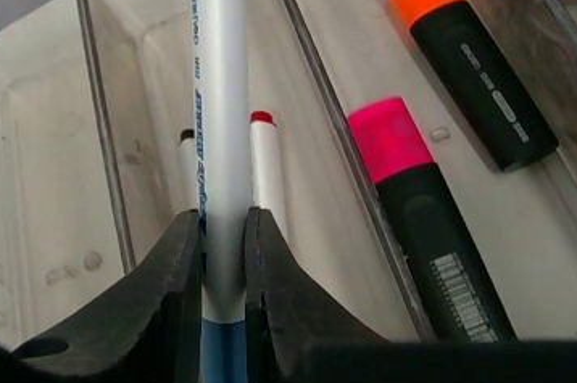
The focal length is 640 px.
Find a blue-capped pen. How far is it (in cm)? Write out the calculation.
Pixel: (220, 73)
Opposite edges: (199, 188), (252, 186)
Size in the image = √((252 − 199)² + (188 − 186)²) = 53 px
Real size ≈ 1.2 cm
Distance from the camera = focal length × real size ÷ size in the image = 640 × 1.2 ÷ 53 = 14.5 cm
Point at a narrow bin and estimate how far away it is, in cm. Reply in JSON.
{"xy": [132, 115], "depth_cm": 26.6}
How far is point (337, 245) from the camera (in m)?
0.248
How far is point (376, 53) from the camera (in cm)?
28.2
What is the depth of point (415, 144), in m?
0.241
